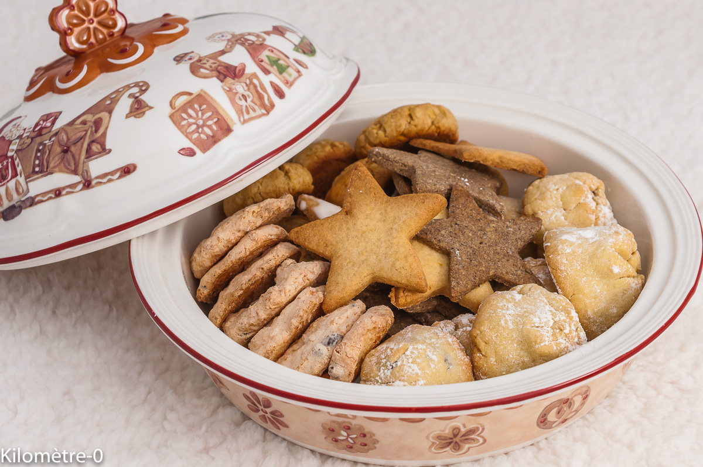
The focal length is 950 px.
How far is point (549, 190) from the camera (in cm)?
47.9
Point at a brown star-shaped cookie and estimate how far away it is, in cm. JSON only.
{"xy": [369, 238], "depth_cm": 43.4}
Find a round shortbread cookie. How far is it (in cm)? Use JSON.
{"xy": [523, 330], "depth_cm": 40.5}
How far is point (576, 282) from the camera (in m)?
0.431
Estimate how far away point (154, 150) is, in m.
0.427
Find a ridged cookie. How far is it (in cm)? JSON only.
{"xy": [238, 260], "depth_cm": 43.5}
